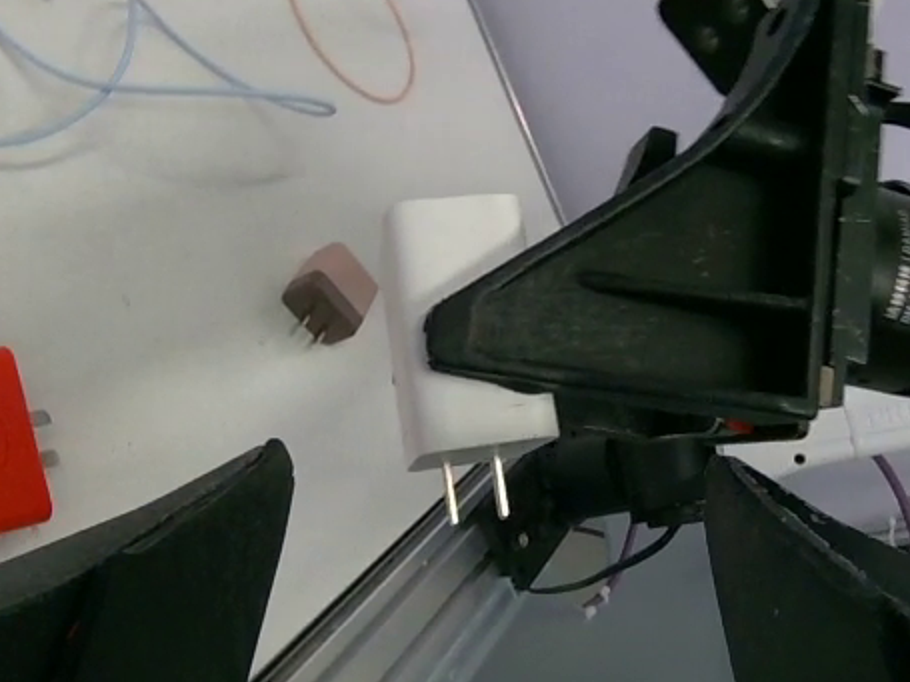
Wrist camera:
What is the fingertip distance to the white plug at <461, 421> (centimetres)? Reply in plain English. About 1.6 centimetres from the white plug at <461, 421>.
